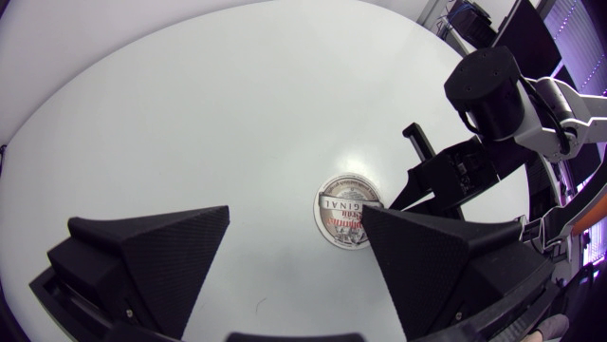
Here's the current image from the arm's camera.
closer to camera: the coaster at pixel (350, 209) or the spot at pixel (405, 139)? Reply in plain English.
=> The coaster at pixel (350, 209) is closer to the camera.
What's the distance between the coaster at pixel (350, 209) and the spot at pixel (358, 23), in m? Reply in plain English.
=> Roughly 0.527 meters.
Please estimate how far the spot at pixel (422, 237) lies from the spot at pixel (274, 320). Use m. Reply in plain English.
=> I get 0.206 meters.
